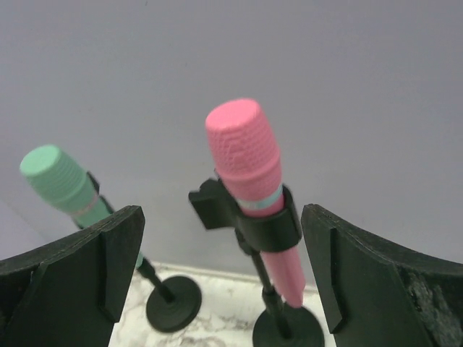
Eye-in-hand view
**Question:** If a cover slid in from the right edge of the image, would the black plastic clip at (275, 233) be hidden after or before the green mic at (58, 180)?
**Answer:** Before.

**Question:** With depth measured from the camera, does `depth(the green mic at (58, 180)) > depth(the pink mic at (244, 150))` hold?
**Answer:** Yes.

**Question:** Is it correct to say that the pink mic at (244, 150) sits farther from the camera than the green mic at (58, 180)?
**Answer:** No.

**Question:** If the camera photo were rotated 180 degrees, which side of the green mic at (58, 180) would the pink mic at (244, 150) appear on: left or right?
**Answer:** Left.

